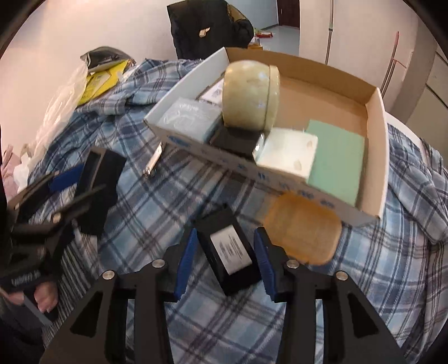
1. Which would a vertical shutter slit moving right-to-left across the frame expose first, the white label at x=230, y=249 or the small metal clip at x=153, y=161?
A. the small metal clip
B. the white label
B
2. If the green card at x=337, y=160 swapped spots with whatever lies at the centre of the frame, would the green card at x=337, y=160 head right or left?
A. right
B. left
B
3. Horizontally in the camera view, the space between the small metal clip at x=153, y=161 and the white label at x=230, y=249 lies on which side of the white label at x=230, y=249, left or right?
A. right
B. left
B
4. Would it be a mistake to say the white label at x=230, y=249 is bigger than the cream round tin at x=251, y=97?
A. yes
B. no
A
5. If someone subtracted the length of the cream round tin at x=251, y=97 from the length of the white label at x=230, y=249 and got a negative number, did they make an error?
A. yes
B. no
B
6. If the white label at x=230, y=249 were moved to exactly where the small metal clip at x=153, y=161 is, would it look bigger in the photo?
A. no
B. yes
A
